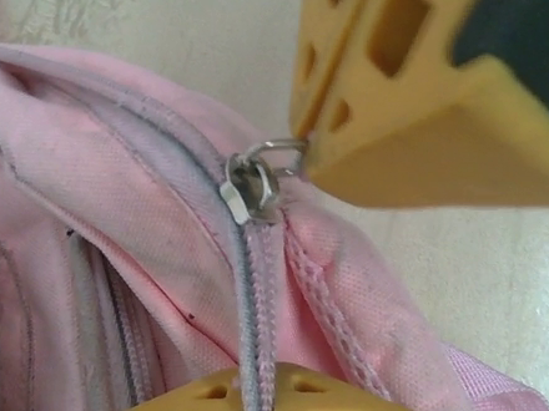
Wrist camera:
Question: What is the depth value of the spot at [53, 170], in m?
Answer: 0.122 m

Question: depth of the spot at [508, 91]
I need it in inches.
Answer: 1.8 in

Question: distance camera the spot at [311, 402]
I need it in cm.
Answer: 7.5 cm

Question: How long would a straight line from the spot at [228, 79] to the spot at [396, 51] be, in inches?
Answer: 7.0 in

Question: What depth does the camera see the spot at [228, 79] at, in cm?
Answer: 23.2 cm

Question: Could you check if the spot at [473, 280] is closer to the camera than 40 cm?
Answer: Yes

